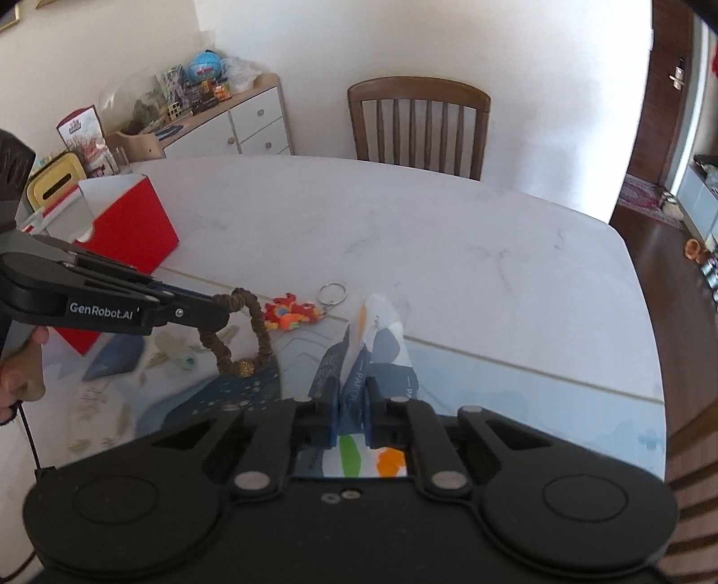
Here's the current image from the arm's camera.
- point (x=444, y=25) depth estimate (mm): 715
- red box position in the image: (x=130, y=224)
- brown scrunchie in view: true
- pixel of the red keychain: (x=292, y=314)
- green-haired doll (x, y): not in this picture
